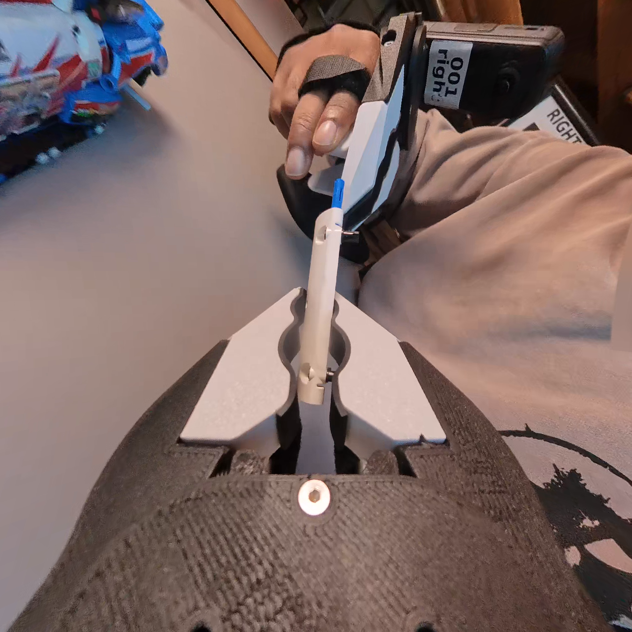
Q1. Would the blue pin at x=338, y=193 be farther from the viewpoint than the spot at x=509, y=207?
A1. no

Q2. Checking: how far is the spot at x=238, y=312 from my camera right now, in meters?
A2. 0.182 meters

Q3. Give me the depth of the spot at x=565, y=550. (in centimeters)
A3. 16.1 centimeters

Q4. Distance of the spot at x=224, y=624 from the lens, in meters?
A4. 0.037 meters

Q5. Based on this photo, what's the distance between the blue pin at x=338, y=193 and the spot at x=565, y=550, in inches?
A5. 9.8 inches

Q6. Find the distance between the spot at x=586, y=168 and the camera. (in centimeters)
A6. 26.6 centimeters

